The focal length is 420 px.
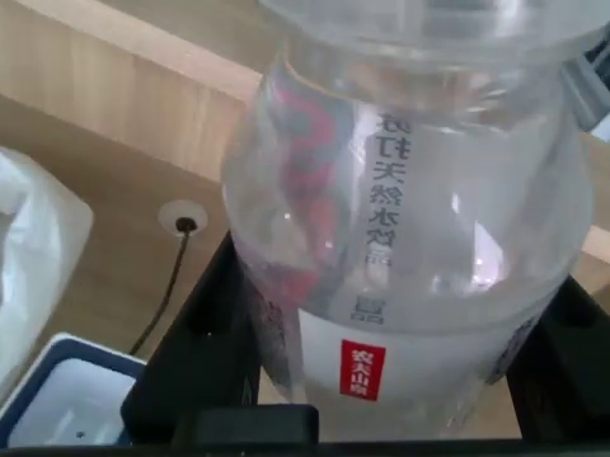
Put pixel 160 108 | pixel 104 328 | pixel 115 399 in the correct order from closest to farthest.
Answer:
pixel 115 399, pixel 104 328, pixel 160 108

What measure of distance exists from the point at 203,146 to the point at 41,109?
0.209 metres

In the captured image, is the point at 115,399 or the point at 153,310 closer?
the point at 115,399

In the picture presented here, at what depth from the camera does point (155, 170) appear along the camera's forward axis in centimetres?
54.7

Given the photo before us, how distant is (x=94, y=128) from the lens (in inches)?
21.87

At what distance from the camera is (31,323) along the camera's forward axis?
1.026ft

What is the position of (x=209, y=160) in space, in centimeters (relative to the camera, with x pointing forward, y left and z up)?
(56.9, 12.8, 9.2)

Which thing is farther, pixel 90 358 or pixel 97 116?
pixel 97 116

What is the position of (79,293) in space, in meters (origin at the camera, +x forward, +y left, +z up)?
(0.421, 0.220, -0.064)

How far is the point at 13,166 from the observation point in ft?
1.185

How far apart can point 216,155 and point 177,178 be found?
5.8 centimetres

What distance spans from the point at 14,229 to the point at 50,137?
0.239 meters

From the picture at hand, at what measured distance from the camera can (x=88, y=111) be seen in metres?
0.539

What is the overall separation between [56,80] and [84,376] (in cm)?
37.9

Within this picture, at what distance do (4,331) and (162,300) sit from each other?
5.80 inches

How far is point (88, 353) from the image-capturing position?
0.321 metres

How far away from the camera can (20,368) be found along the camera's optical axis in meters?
0.306

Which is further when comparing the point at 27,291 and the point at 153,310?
the point at 153,310

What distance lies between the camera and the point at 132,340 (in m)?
0.408

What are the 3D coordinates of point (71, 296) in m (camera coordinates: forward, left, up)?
(0.417, 0.225, -0.066)

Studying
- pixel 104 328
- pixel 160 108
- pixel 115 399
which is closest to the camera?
pixel 115 399

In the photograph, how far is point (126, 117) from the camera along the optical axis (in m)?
0.541

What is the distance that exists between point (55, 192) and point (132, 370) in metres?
0.164
